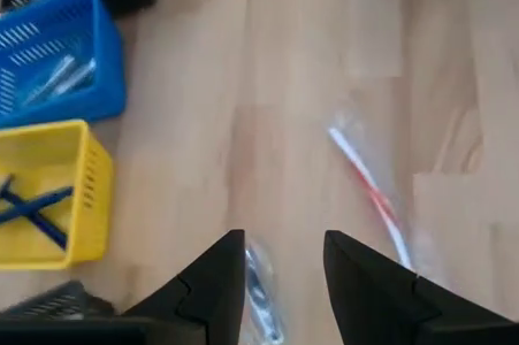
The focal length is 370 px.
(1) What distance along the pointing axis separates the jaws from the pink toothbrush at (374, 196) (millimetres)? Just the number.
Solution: 156
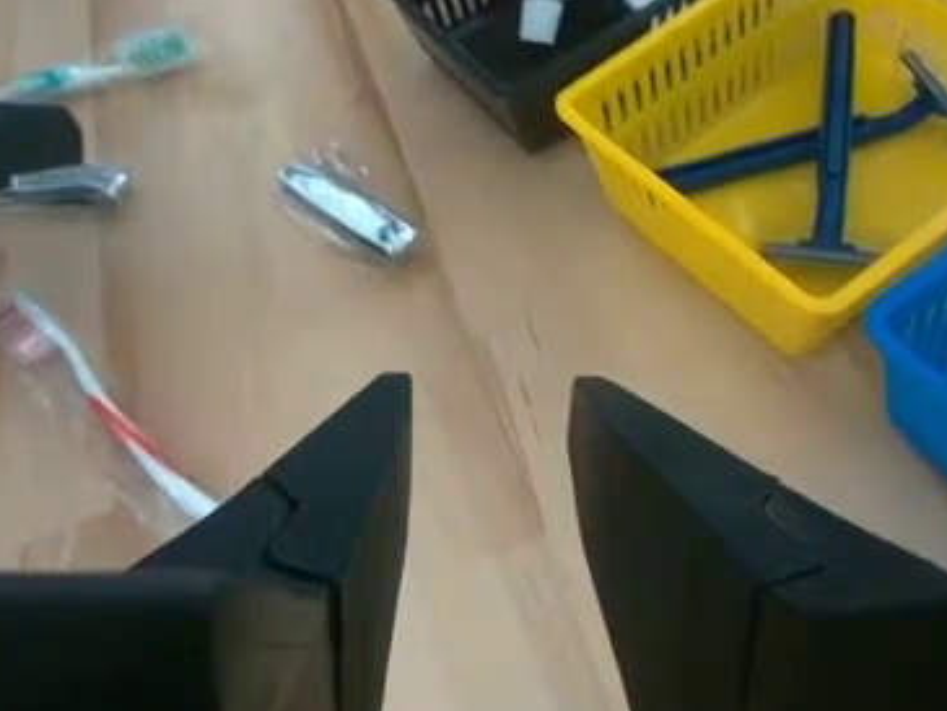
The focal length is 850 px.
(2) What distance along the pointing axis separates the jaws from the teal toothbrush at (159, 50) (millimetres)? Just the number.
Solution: 341
